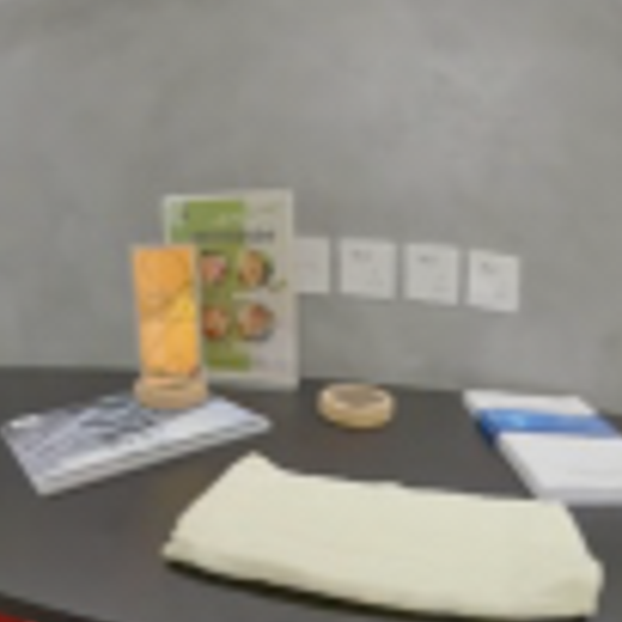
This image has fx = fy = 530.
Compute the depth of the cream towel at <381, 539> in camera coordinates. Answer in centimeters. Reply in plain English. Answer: The cream towel at <381, 539> has a depth from the camera of 41.7 cm.
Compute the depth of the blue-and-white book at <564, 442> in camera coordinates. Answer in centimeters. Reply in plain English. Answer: The blue-and-white book at <564, 442> has a depth from the camera of 62.9 cm.
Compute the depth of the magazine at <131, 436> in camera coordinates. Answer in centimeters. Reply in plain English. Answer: The magazine at <131, 436> has a depth from the camera of 60.9 cm.
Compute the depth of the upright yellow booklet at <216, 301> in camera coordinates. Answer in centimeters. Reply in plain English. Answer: The upright yellow booklet at <216, 301> has a depth from the camera of 84.0 cm.
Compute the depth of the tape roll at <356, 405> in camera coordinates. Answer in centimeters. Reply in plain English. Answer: The tape roll at <356, 405> has a depth from the camera of 75.9 cm.
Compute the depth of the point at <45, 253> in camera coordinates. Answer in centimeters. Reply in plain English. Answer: The point at <45, 253> has a depth from the camera of 91.2 cm.
